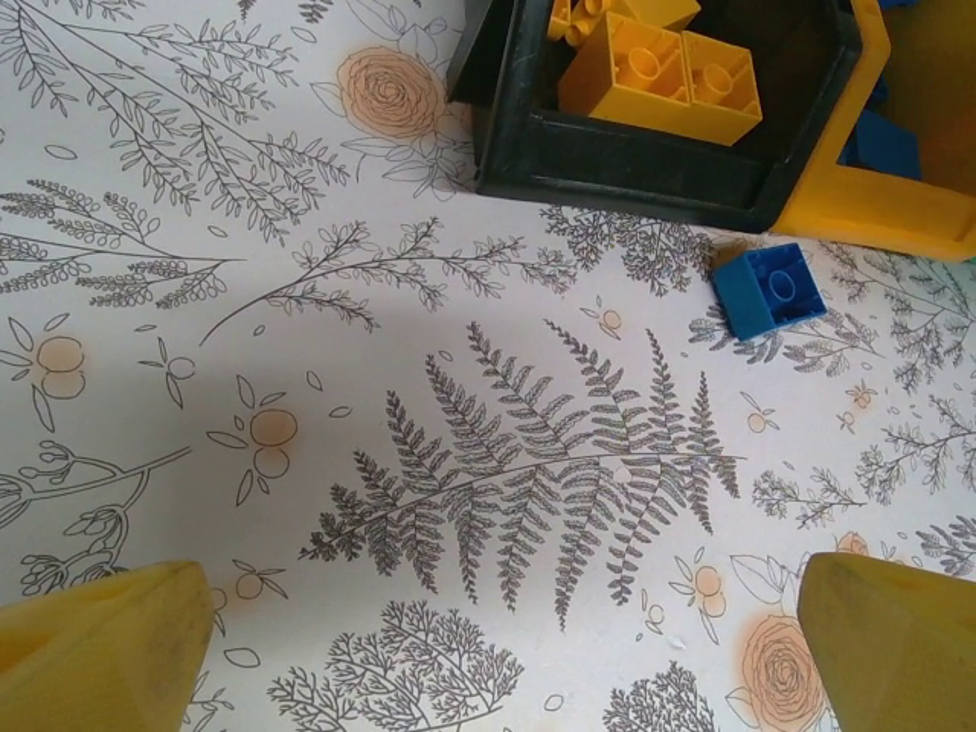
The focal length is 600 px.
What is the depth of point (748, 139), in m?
0.23
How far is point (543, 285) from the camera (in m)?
0.22
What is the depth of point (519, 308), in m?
0.21
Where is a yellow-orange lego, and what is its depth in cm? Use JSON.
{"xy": [584, 26], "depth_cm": 22.0}
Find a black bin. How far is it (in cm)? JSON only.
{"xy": [543, 153], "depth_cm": 18.4}
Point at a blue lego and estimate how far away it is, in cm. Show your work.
Pixel: (767, 290)
Edges: (724, 303), (810, 274)
Span in pixels = √((810 − 724)² + (303 − 274)²) = 91 px
Actual span ≈ 3.7 cm
Depth = focal length × actual span / span in pixels = 600 × 3.7 / 91 = 24.4 cm
